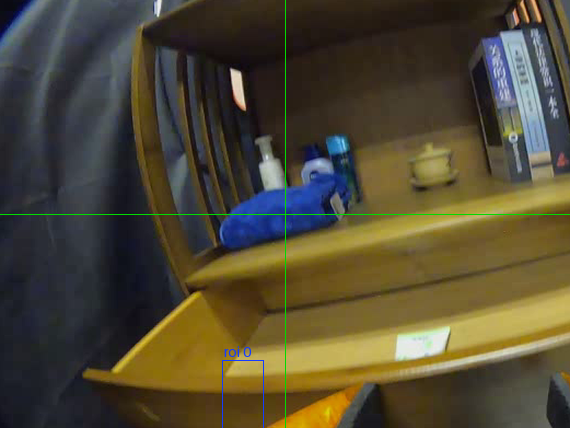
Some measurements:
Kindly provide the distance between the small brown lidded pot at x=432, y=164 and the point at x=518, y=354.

Between the small brown lidded pot at x=432, y=164 and the point at x=518, y=354, the distance is 19.6 inches.

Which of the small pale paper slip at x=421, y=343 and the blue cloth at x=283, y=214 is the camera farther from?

Out of the small pale paper slip at x=421, y=343 and the blue cloth at x=283, y=214, the one further from the camera is the blue cloth.

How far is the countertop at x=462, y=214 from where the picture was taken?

The estimated depth of the countertop at x=462, y=214 from the camera is 12.8 inches.

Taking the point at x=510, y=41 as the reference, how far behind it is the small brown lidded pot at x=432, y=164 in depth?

The difference in camera distance, the small brown lidded pot at x=432, y=164 minus the point at x=510, y=41, is 7.0 inches.

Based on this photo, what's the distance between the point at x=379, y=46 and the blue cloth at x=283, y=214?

distance from the point at x=379, y=46 to the blue cloth at x=283, y=214 is roughly 17.2 inches

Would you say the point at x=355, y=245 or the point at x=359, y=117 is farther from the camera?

Of the two, the point at x=355, y=245 and the point at x=359, y=117, the farther is the point at x=359, y=117.

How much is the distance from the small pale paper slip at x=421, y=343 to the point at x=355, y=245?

The segment joining the small pale paper slip at x=421, y=343 and the point at x=355, y=245 has a length of 5.1 inches.

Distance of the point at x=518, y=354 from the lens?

The distance from the camera to the point at x=518, y=354 is 4.2 inches.

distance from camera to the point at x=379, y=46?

Along the camera's viewing axis, the point at x=379, y=46 is 25.1 inches out.

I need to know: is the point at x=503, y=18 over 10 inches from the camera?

Yes.

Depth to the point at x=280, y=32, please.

The scene depth at the point at x=280, y=32 is 22.2 inches.

